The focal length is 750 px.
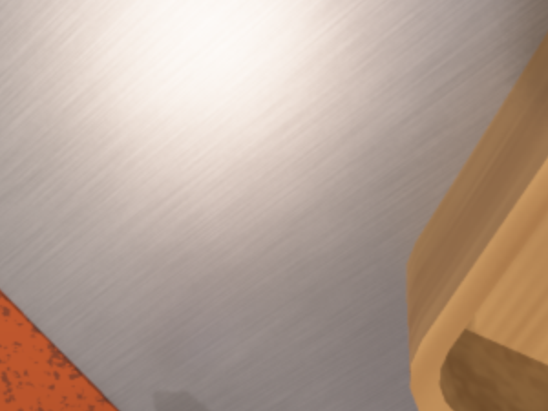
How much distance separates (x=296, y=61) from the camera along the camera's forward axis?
0.13m

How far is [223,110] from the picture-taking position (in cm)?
13.8

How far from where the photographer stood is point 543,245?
0.14 meters

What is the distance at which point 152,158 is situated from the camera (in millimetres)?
144

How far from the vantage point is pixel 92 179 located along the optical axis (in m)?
0.15
